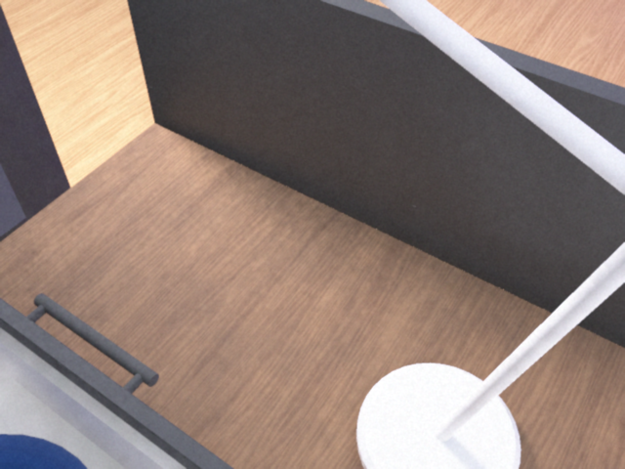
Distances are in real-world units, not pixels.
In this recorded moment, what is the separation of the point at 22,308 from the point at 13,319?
160 mm

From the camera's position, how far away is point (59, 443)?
1.628 ft

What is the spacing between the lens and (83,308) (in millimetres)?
596

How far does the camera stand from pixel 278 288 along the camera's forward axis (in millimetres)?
612

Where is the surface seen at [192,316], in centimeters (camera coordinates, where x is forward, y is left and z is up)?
(59.1, 10.9, -7.4)

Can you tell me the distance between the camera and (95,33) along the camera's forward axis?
2309mm

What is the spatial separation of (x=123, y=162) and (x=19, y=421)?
1.033 ft

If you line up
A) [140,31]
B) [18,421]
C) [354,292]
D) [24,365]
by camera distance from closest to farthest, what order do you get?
1. [24,365]
2. [18,421]
3. [354,292]
4. [140,31]

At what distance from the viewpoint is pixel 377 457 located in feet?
1.598

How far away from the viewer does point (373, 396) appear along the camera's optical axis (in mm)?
520

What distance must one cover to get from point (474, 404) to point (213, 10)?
418 millimetres

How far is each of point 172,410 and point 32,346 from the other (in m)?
0.136

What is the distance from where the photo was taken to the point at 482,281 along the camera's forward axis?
2.030 feet

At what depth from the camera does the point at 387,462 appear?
1.590 ft

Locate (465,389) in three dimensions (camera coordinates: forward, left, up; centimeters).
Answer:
(52.5, -12.3, -12.5)

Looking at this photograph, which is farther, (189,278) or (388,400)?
(189,278)

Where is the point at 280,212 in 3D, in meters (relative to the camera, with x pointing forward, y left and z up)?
(0.677, 0.033, 0.023)

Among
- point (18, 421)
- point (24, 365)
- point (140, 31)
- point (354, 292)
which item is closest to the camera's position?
point (24, 365)

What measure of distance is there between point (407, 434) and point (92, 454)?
0.240m

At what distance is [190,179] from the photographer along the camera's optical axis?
0.709 metres

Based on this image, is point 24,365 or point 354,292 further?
point 354,292

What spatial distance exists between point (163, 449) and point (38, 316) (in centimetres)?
17.6
